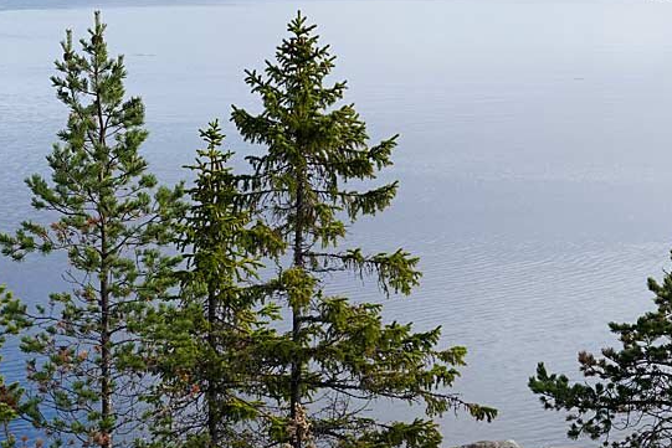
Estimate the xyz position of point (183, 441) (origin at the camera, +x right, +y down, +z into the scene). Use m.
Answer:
(-3.21, 4.59, 22.34)

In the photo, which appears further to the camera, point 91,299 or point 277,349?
point 91,299

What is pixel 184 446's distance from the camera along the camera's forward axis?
19084 mm

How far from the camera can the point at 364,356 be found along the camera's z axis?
17.3 m

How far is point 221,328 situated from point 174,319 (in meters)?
3.27

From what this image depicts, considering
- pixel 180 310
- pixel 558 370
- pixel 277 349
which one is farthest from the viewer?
pixel 558 370

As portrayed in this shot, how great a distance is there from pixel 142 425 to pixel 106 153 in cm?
646

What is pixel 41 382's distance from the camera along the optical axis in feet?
73.7

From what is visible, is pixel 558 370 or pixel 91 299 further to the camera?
pixel 558 370

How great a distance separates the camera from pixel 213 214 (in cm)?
1711

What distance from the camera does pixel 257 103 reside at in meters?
74.1

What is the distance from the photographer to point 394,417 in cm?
3282

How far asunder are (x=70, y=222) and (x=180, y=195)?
231cm

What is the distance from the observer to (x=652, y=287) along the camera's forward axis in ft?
72.0

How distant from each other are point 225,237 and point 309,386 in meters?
2.96

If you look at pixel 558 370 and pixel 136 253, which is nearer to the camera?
pixel 136 253

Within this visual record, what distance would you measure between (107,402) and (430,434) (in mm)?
7478

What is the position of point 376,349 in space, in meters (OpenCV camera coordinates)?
(0.63, 2.01, 17.31)

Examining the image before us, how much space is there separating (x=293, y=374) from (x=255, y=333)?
94 cm

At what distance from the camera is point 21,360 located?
34.1 m

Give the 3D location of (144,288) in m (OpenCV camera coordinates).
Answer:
(-3.94, 1.33, 21.84)

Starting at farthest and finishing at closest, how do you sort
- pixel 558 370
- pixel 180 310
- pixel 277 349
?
pixel 558 370, pixel 180 310, pixel 277 349

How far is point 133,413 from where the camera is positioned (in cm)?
3158
